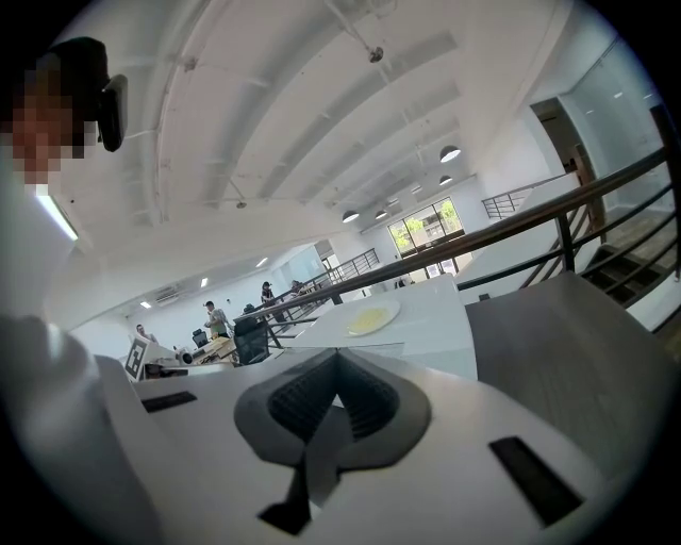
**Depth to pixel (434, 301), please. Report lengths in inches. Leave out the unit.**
11.9

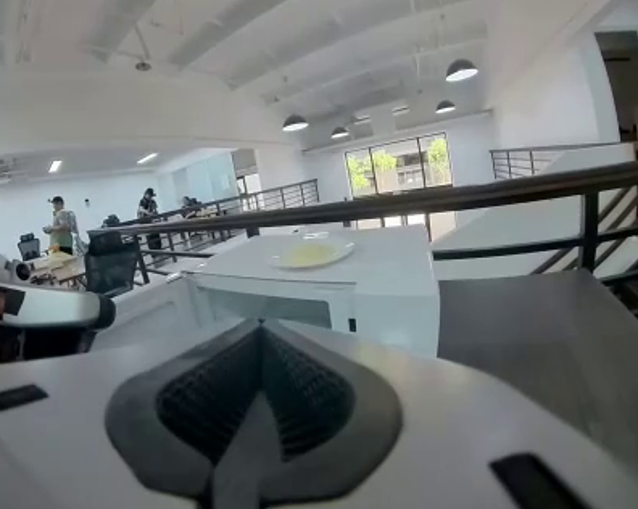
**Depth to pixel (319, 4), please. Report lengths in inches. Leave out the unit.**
98.7

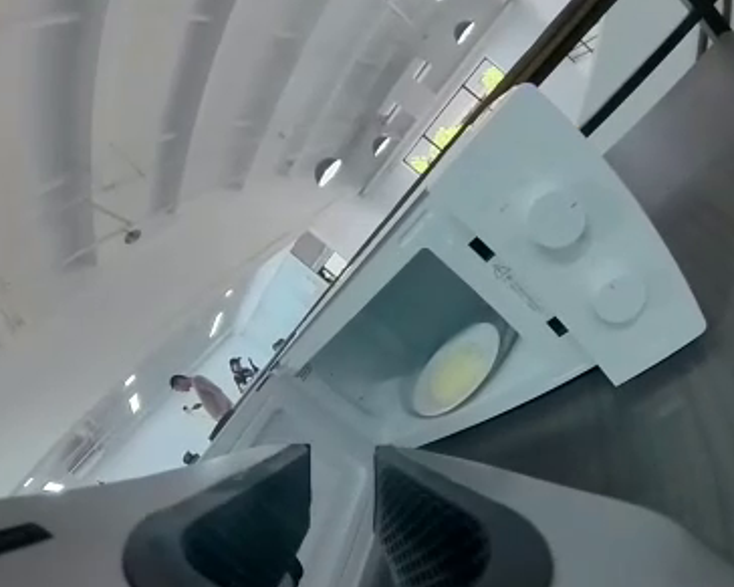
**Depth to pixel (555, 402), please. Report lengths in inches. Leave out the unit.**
11.9

